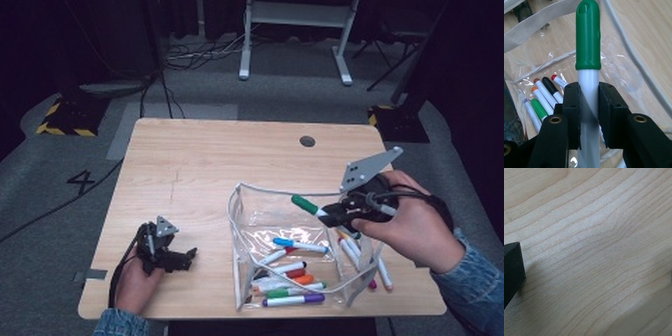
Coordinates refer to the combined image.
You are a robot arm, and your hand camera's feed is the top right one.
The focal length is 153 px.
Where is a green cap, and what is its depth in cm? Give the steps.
Location: (588, 36)
Edges: (576, 35), (600, 35)
Span in pixels = 600 - 576 = 24 px
Actual span ≈ 1.7 cm
Distance = focal length × actual span / span in pixels = 153 × 1.7 / 24 = 10.8 cm
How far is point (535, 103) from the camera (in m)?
0.326
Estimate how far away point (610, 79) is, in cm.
36.3
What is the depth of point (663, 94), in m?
0.357
